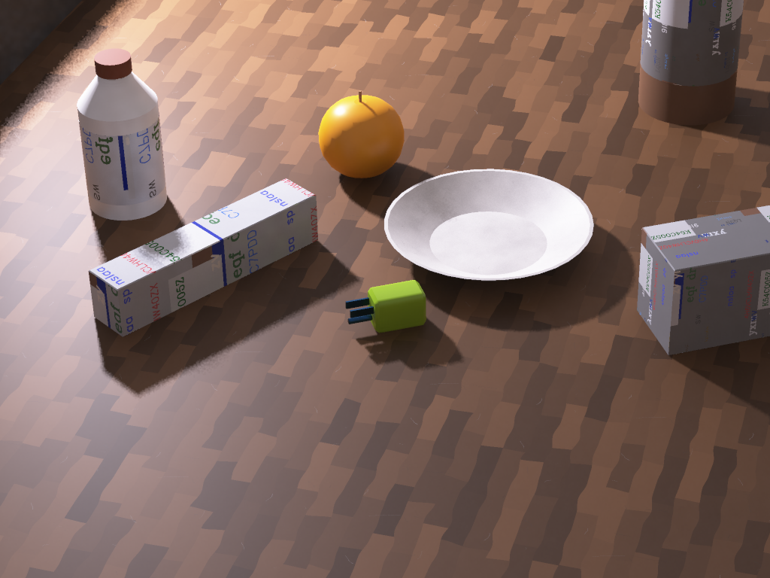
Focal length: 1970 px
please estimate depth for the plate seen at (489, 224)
around 1.64 m
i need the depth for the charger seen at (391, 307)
around 1.51 m
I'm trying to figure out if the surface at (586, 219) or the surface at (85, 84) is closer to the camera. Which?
the surface at (586, 219)
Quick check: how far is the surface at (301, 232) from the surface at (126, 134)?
around 0.17 m
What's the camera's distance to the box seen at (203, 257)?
around 1.55 m
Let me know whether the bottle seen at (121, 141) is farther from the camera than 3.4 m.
no
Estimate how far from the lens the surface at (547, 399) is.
around 1.45 m
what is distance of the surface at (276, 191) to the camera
around 1.61 m
